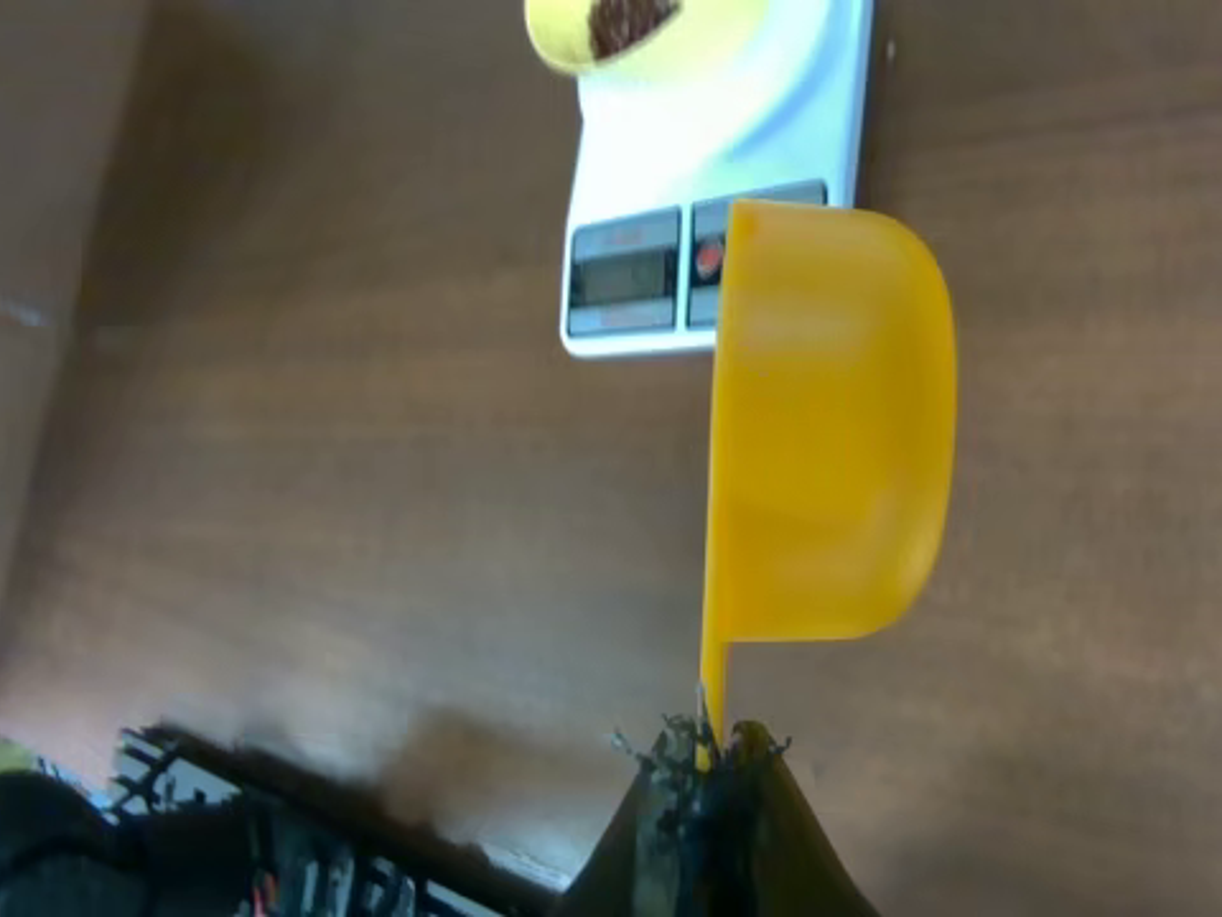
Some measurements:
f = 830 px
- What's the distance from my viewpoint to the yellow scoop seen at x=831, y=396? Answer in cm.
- It's 10.6 cm away.
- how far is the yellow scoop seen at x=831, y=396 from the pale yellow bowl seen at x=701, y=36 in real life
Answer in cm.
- It comes to 26.5 cm.
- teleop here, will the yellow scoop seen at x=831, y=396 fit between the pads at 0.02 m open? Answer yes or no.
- No
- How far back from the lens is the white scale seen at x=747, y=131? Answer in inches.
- 13.8 in from the camera.
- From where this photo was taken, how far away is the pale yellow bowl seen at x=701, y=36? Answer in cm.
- 31.9 cm from the camera.
